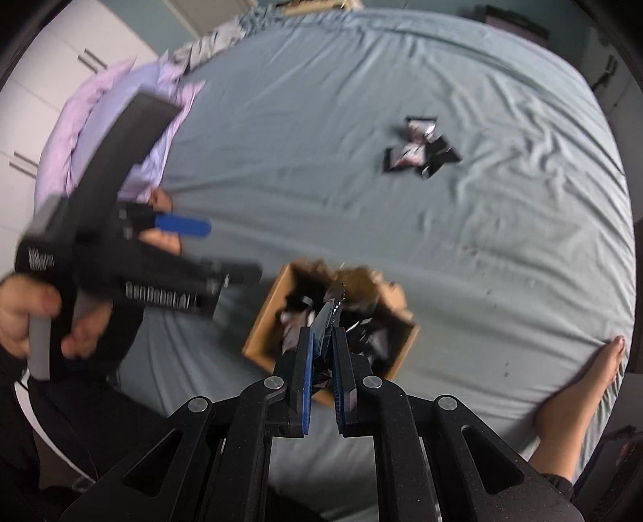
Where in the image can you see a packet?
(328, 311)

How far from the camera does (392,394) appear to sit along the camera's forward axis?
0.232ft

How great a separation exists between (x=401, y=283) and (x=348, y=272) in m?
0.106

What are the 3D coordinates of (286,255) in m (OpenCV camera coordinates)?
(-0.053, -0.025, 0.386)

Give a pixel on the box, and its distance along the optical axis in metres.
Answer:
(261,333), 0.316 metres

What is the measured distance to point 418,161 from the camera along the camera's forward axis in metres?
0.352

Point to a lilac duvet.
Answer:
[101, 113]

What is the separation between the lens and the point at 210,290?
0.123m

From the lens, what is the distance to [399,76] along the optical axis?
1.319ft

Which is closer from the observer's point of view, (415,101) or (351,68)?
(415,101)

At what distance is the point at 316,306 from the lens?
30.7 cm

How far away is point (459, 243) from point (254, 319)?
333 millimetres

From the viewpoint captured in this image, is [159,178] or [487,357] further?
[159,178]

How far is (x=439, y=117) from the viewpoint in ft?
1.188

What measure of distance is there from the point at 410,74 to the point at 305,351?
23.24 inches

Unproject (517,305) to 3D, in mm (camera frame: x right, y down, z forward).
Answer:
(285, 49, 279)

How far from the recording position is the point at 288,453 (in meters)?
0.326

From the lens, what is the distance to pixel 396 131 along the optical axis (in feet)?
1.243

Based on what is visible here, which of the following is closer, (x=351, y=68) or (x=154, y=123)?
(x=154, y=123)

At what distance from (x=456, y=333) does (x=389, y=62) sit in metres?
0.593
